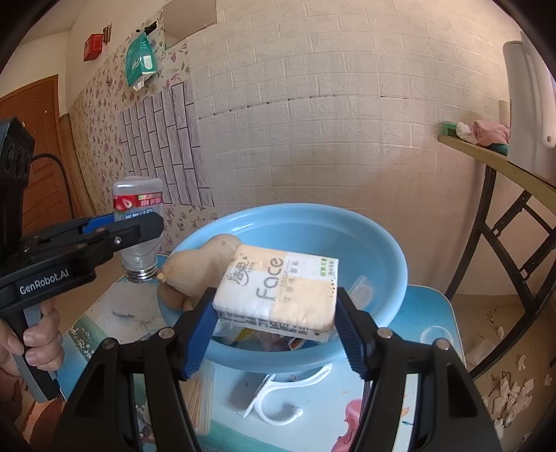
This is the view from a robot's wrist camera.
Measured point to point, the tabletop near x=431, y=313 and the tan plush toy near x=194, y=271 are 28 cm apart.
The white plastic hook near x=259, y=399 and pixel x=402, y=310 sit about 20 cm from each other.
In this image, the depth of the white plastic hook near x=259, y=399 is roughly 15 cm.
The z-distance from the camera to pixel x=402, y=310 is 23 cm.
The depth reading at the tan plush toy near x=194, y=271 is 14 cm.
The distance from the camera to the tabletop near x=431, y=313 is 21 cm.
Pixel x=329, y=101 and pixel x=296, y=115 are 12 cm apart.
